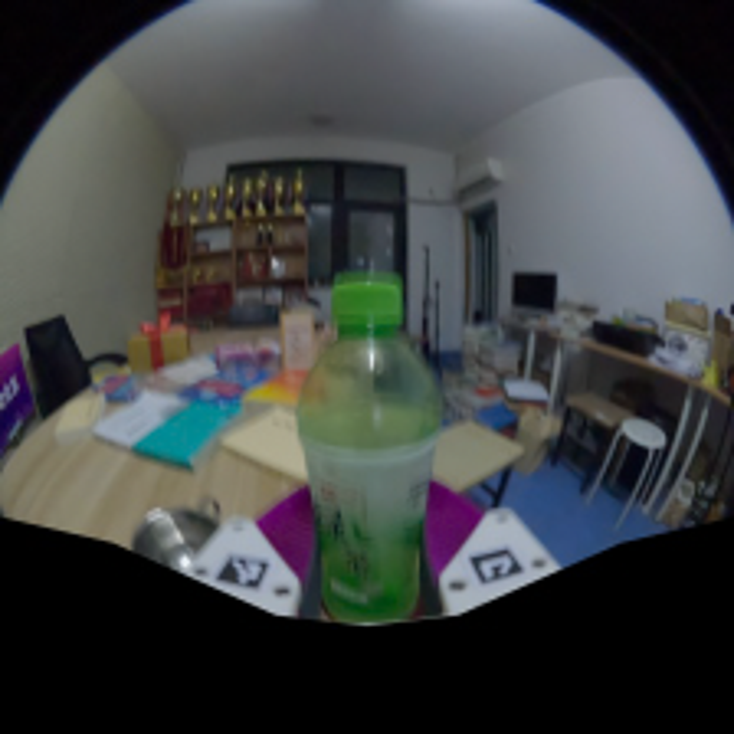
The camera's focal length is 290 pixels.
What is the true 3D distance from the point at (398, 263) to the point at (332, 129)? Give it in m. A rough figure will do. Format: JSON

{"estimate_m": 1.9}

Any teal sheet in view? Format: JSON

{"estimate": true}

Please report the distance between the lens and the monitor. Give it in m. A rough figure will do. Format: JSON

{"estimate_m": 2.2}

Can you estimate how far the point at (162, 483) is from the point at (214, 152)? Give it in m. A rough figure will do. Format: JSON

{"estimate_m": 3.7}

